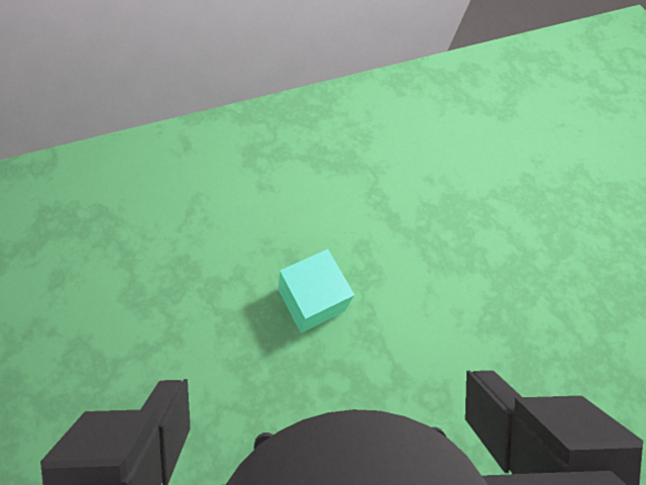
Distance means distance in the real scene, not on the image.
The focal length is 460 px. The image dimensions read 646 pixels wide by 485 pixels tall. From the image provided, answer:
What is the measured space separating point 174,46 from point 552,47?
0.538 metres

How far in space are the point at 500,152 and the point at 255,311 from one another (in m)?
0.299

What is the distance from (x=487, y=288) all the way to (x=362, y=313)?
0.115 metres

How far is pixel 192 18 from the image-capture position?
68.3 centimetres

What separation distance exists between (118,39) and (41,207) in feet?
1.278

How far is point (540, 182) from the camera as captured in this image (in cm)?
46.6

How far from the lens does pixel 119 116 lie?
78.7 centimetres

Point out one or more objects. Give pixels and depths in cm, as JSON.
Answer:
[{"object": "cube", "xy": [314, 290], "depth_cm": 34.1}]

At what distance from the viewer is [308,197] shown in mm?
425

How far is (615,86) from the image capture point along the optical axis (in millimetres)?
542

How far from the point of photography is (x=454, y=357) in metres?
0.376

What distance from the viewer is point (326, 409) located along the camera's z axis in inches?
13.58

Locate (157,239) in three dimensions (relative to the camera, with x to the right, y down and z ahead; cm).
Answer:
(-14.3, -0.2, 38.7)

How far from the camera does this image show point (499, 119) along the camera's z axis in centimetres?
49.7

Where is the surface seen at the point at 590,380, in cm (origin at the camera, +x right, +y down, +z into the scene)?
(21.8, 11.3, 38.3)
